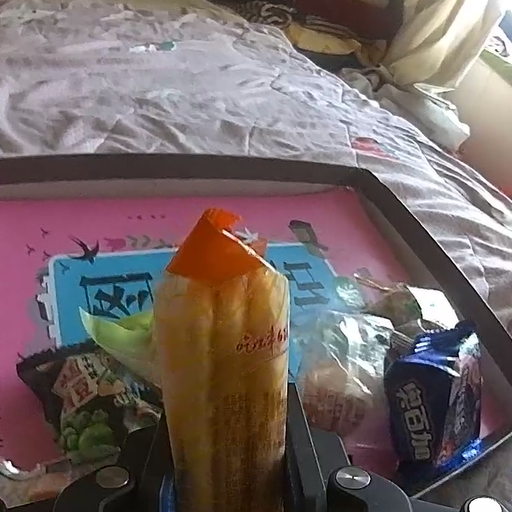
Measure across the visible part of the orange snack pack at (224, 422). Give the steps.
Real span ≈ 2.4 cm
Opposite edges: (167, 422), (284, 424)
Apparent span = √((284 − 167)² + (424 − 422)²) = 117 px
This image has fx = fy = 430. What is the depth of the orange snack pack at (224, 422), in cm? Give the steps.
Distance from the camera = focal length × real span / apparent span = 430 × 2.4 / 117 = 8.8 cm
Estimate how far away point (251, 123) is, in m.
0.43
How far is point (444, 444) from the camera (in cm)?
16.3
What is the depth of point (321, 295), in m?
0.25
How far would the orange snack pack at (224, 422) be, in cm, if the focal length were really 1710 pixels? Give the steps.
Distance from the camera = focal length × real span / apparent span = 1710 × 2.4 / 117 = 35.1 cm
